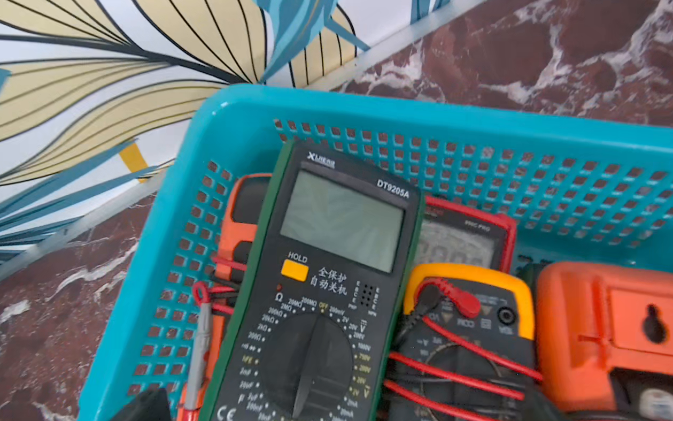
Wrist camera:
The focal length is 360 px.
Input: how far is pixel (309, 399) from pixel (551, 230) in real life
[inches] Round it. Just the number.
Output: 8
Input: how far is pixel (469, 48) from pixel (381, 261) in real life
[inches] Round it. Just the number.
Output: 10
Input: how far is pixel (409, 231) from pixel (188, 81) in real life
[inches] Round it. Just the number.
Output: 10
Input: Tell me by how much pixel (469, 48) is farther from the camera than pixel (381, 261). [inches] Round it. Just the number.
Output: 6
